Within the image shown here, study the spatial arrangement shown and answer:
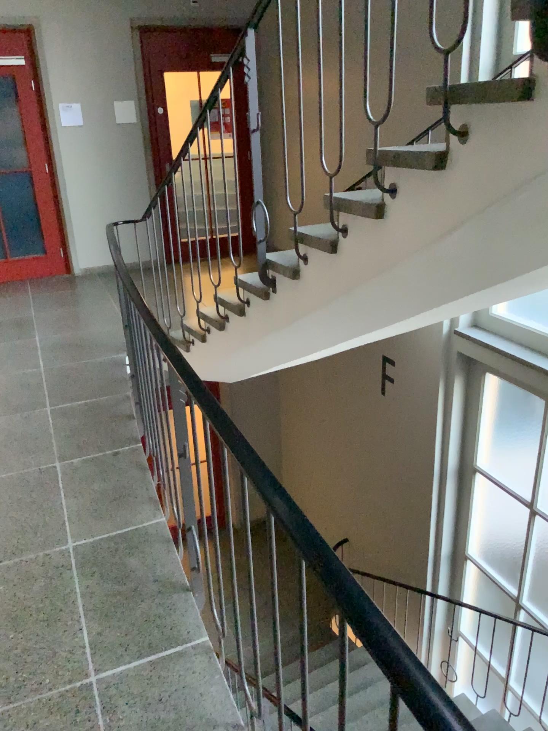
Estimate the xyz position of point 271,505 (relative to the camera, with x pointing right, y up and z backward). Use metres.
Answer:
(0.00, -0.26, -1.09)

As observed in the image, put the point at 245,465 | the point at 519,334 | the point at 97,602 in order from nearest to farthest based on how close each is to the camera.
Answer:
1. the point at 245,465
2. the point at 97,602
3. the point at 519,334

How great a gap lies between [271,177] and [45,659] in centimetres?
191

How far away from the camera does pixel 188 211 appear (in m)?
3.28

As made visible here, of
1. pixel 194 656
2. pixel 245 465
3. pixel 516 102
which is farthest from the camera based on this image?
pixel 194 656

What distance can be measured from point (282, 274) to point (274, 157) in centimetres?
53

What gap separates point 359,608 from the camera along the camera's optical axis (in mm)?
854

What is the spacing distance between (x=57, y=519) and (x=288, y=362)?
155 cm

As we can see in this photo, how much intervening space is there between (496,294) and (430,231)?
2.12 feet

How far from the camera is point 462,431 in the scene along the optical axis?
15.9 feet

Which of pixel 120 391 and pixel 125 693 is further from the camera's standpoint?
pixel 120 391

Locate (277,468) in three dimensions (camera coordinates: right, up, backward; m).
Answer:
(0.03, -0.89, -4.88)

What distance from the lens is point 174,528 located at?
2336mm

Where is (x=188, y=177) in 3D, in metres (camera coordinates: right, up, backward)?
(-0.45, 0.96, -3.22)

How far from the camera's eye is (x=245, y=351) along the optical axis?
3441mm

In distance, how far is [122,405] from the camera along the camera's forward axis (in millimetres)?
3498

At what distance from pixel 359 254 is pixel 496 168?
71 cm

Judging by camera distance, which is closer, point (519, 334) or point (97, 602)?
point (97, 602)

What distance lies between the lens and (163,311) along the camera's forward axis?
4.09m

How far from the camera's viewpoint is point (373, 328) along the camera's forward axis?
2.81m

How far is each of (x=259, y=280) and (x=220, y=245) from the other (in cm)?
39

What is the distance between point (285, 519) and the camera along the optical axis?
1.07 meters
